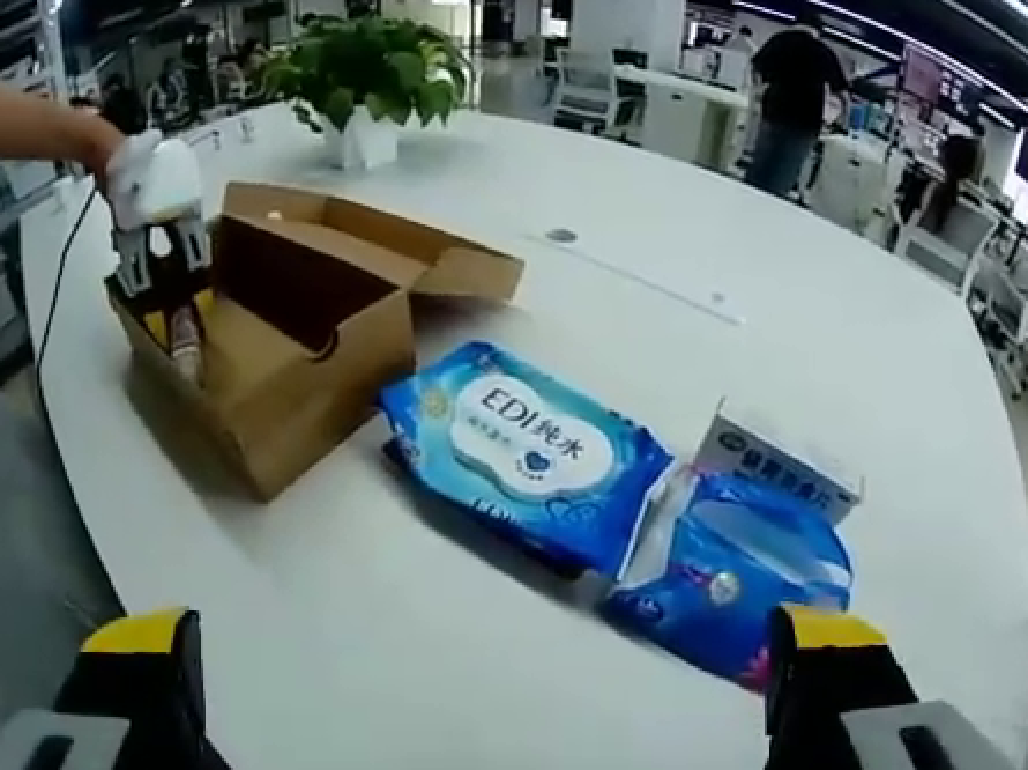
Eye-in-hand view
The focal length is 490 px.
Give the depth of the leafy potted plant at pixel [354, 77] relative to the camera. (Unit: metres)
About 0.641m.
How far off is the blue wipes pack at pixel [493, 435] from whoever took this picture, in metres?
About 0.302m.
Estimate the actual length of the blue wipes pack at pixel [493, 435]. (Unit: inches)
About 6.8in.
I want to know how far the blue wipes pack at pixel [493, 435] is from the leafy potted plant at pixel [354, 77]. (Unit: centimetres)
About 67.9cm.
